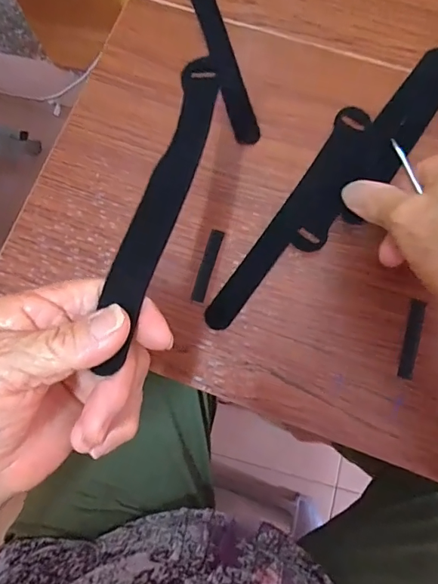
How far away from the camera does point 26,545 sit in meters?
0.374

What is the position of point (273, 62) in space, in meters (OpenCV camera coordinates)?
(0.045, -0.187, 0.368)

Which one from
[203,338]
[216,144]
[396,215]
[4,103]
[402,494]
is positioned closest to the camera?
[396,215]

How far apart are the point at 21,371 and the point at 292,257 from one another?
8.25 inches

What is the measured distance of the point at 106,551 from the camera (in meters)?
0.337

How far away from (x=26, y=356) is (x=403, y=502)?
376 mm

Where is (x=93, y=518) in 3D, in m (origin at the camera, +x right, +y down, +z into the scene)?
(-0.106, 0.191, 0.381)

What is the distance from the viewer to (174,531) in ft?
1.133

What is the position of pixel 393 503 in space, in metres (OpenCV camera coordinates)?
(0.162, 0.197, 0.419)

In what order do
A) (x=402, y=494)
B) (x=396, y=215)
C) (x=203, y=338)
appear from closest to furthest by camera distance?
(x=396, y=215) < (x=203, y=338) < (x=402, y=494)

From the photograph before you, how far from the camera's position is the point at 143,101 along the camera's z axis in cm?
36.4

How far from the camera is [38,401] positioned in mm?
197

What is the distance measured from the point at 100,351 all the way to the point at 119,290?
0.107ft

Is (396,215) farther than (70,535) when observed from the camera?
No

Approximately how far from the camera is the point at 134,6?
14.96 inches

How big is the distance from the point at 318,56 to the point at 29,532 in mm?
463

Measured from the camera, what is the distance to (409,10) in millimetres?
374

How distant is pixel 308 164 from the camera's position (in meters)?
0.341

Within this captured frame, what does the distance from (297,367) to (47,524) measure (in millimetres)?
252

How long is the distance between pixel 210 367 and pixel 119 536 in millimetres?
158

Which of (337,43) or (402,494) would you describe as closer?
(337,43)

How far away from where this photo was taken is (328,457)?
0.808 m

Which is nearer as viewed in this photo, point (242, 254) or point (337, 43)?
point (242, 254)
